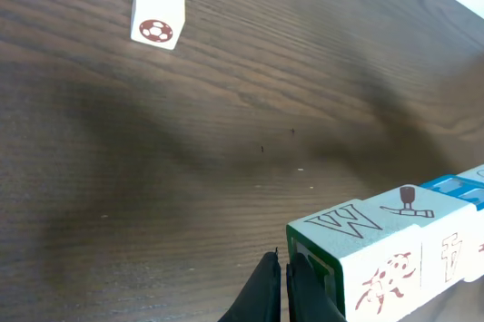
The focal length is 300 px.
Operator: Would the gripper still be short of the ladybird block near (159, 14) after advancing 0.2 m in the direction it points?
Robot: No.
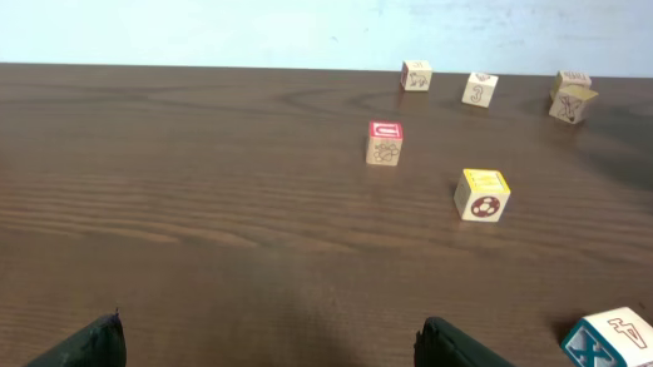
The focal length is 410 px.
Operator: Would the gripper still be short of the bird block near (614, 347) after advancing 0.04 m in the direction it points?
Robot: Yes.
